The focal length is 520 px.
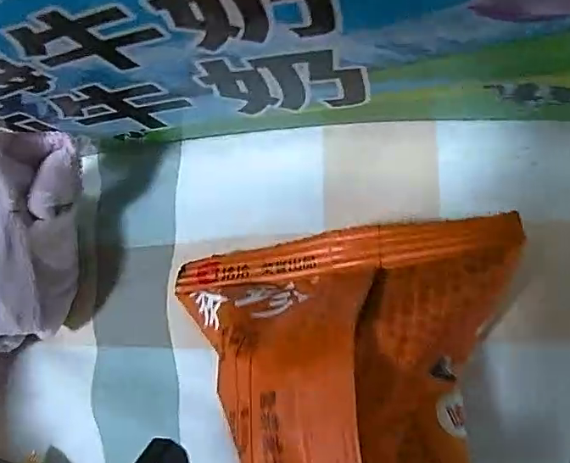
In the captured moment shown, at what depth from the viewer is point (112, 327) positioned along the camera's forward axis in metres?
0.20

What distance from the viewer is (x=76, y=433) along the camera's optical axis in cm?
19.5

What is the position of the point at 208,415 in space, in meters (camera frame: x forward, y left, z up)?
(0.183, 0.030, -0.067)

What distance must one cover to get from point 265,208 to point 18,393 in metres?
0.14

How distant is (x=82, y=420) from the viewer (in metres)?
0.20

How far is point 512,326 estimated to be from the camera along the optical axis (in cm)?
15.7

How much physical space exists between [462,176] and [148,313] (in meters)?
0.13

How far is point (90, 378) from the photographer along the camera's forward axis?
19.7 cm

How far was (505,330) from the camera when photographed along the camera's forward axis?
15.7 cm

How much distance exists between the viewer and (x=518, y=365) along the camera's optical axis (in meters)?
0.15

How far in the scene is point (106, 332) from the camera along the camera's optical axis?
7.87 inches

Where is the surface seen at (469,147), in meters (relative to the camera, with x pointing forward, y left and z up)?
(0.177, -0.064, 0.031)

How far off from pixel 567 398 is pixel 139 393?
0.16 m

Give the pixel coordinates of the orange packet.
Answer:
[366, 405]
